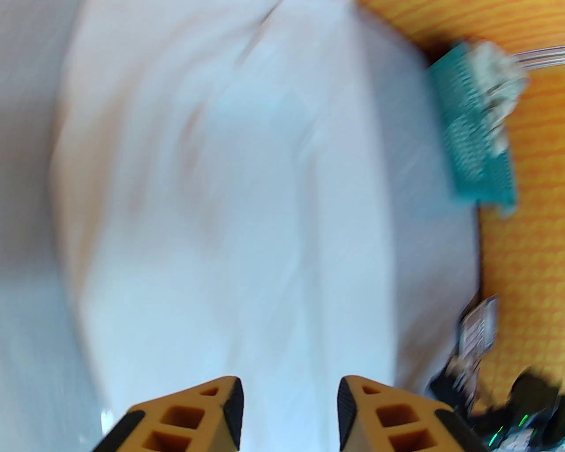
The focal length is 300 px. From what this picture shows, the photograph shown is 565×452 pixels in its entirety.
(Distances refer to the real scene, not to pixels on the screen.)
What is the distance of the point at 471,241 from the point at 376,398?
2.030 ft

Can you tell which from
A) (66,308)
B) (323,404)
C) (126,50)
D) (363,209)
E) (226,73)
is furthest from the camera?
(363,209)

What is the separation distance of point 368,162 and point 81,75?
0.30 meters

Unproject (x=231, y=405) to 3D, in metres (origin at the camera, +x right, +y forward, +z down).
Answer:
(-0.014, 0.072, 0.048)

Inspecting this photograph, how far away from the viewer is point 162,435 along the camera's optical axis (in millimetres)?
52

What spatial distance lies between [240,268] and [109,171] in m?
0.12

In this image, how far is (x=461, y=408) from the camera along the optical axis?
0.872ft

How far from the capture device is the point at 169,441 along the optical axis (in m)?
0.05

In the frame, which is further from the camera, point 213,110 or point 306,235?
point 306,235

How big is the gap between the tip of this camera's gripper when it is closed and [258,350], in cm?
13.3

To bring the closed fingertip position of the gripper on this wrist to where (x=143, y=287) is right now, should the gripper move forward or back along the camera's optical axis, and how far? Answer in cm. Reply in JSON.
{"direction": "forward", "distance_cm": 7.6}

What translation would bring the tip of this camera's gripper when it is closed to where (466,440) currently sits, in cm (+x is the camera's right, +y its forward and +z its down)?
(4.9, -4.7, 0.3)

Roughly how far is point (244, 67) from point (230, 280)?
178 mm

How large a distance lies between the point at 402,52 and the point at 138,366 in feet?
1.96

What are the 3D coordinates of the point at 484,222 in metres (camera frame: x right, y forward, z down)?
(0.490, 0.590, -0.030)

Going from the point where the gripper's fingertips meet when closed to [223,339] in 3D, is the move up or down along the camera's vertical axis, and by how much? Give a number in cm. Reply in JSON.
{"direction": "down", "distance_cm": 2.9}

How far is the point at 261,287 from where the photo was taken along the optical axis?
222 millimetres

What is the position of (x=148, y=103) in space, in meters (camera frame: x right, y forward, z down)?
(-0.093, 0.173, -0.091)

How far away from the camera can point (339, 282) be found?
0.905 feet

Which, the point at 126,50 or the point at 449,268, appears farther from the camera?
the point at 449,268

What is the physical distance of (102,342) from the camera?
0.479 feet

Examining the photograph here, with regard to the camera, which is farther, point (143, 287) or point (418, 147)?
point (418, 147)

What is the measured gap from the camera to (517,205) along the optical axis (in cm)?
51.7

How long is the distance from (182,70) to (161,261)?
0.468 ft

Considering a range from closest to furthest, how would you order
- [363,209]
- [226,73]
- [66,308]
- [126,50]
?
1. [66,308]
2. [126,50]
3. [226,73]
4. [363,209]

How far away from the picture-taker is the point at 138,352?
0.16 meters

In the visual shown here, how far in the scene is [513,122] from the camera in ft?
1.64
